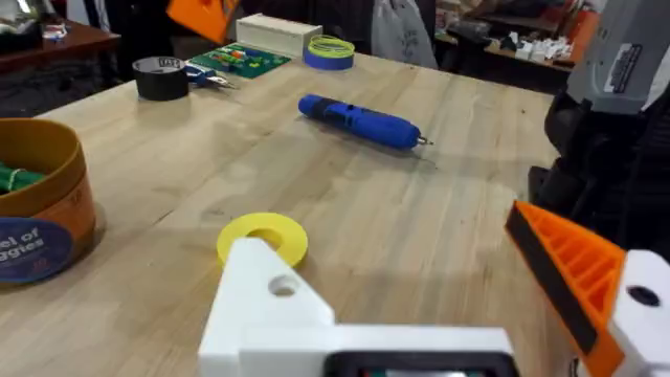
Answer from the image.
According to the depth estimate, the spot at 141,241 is 383 mm from the camera.
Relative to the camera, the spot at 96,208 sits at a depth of 416 mm.
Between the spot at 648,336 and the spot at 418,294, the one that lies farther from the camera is the spot at 418,294.
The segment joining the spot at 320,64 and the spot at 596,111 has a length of 597 mm.
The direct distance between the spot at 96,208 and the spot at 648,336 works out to 464 mm.
